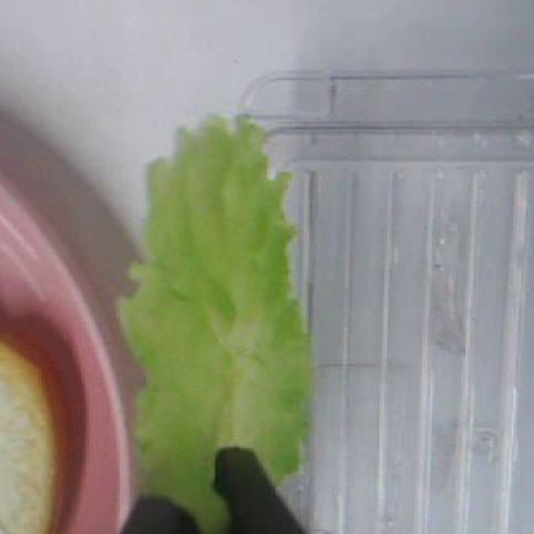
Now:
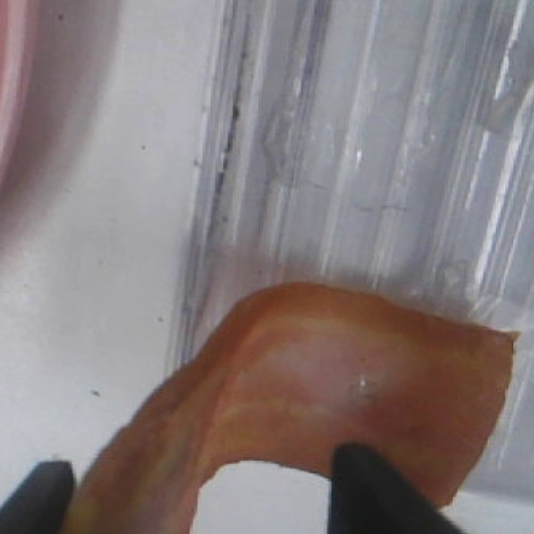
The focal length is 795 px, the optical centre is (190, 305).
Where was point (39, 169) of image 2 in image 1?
hidden
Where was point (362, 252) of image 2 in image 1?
out of view
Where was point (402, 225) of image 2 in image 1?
out of view
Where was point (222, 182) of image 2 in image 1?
hidden
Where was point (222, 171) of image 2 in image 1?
hidden
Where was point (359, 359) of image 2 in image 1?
out of view
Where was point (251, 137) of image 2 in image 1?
hidden
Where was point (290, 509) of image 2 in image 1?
out of view
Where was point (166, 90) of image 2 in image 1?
hidden
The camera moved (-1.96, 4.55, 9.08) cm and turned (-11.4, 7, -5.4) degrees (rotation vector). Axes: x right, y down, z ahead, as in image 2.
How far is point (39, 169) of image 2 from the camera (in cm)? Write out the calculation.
Same point in image 1: hidden, so can't triangulate
Estimated depth ≈ 16.8 cm
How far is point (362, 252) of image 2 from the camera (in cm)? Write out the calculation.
Same point in image 1: out of view, so can't triangulate
Estimated depth ≈ 16.9 cm
